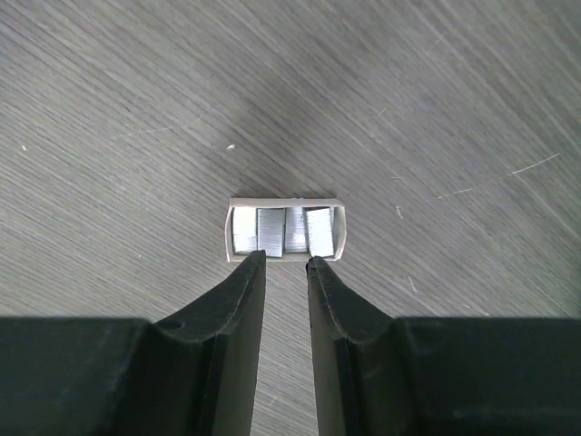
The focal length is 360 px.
Q: Where along the depth axis is the surface at [266, 104], counting from the camera?
A: 16.6 centimeters.
Q: Along the viewing direction, how far away is the surface at [246, 327]?
A: 9.2 centimeters.
Q: What distance separates the surface at [159, 21] from the camera?
A: 14.9 centimeters.
Q: Does the surface at [381, 72] sit beyond the 30 centimeters mark from the camera? True or false?
A: False.
Q: How far is the surface at [336, 48] from me, looking through this camera?
A: 16.2 centimeters.
Q: Guess how far the surface at [356, 84] is from the lens.
A: 16.9 centimeters.
Q: Range to the surface at [431, 227]?
A: 20.0 centimeters.
